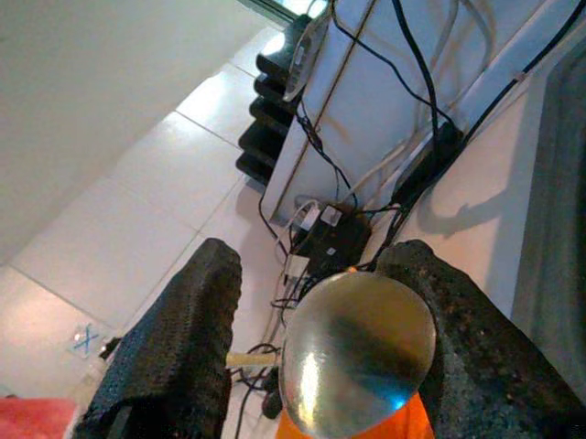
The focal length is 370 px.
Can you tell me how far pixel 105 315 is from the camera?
2.725 feet

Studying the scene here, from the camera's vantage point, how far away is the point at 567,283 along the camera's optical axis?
0.199m

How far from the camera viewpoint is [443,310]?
0.228 ft

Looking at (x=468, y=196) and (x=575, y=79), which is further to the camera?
(x=468, y=196)

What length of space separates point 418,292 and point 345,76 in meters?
0.497

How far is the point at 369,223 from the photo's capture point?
720 millimetres

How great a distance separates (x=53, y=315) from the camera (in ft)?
2.677

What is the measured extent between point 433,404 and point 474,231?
0.973 ft

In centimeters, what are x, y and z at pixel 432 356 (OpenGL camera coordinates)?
(2.6, -2.6, -6.8)

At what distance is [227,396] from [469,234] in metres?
0.317

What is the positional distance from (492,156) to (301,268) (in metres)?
0.440

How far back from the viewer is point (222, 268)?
0.270ft

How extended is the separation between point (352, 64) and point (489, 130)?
0.200 m

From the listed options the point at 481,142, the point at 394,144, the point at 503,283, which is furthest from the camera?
the point at 394,144

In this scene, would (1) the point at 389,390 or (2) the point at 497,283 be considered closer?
(1) the point at 389,390

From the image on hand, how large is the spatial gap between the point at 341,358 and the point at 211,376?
0.024m

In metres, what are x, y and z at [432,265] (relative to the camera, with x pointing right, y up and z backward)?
(0.031, -0.011, -0.080)

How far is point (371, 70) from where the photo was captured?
1.624 feet

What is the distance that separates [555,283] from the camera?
203mm

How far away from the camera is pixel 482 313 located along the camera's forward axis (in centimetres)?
6.8

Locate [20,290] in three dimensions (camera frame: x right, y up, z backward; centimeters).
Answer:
(-62.7, -17.2, -82.7)

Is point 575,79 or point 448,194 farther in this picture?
point 448,194

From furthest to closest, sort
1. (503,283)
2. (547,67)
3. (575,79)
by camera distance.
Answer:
(547,67)
(575,79)
(503,283)
